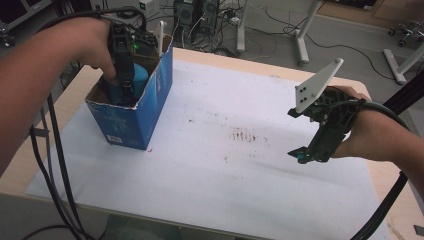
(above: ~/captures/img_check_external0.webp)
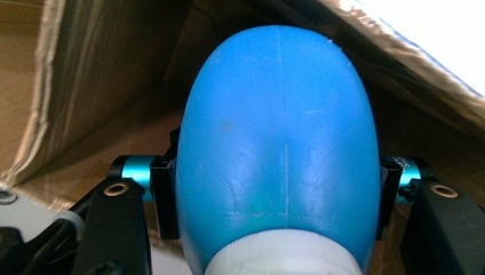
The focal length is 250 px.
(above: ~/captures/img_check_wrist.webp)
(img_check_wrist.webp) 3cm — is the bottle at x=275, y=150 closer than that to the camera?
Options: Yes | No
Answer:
No
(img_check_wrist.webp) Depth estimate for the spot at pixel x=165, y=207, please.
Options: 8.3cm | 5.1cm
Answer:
8.3cm
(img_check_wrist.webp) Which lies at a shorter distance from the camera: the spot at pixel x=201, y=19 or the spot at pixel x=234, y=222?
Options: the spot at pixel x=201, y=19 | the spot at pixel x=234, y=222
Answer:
the spot at pixel x=234, y=222
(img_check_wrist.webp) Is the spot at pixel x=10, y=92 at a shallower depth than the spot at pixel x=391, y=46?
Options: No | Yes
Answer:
No
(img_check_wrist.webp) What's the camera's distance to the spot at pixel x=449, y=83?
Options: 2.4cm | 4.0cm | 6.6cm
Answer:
6.6cm
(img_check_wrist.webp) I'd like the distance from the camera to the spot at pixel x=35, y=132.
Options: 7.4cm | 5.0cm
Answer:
7.4cm
